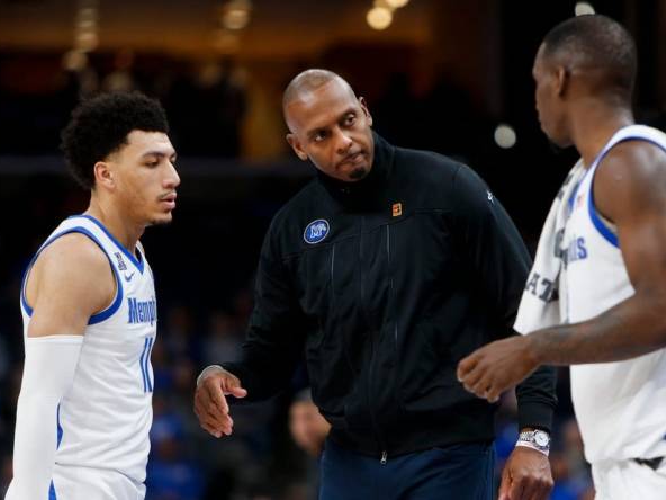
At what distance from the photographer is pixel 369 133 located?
9.00 m

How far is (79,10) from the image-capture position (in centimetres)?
4548

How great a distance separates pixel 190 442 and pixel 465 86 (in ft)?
42.8

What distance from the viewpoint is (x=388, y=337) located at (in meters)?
8.72

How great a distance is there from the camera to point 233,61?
5141cm

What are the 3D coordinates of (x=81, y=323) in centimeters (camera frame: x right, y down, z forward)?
(-78, 23, 813)

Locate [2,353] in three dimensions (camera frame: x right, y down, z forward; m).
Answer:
(-4.03, 1.26, 32.13)

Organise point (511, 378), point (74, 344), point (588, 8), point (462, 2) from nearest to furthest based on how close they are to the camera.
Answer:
point (511, 378), point (74, 344), point (588, 8), point (462, 2)

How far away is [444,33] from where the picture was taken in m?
42.5

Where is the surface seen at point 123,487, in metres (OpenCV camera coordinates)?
(-0.68, 0.76, 8.48)

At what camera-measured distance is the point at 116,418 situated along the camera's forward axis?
8433 millimetres

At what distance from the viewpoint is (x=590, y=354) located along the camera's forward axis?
6.48 m

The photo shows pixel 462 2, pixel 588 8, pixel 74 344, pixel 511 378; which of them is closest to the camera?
pixel 511 378

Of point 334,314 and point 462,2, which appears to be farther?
point 462,2

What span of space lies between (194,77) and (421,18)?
508 cm

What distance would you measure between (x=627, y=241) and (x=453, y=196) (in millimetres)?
2449

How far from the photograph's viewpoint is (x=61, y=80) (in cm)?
4357

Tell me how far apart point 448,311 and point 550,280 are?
1.49 meters

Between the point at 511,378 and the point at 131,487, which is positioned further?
the point at 131,487

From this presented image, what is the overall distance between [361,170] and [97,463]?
138 centimetres

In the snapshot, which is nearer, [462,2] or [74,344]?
[74,344]

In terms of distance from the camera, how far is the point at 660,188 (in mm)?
6492

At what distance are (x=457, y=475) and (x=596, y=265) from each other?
1.99 metres
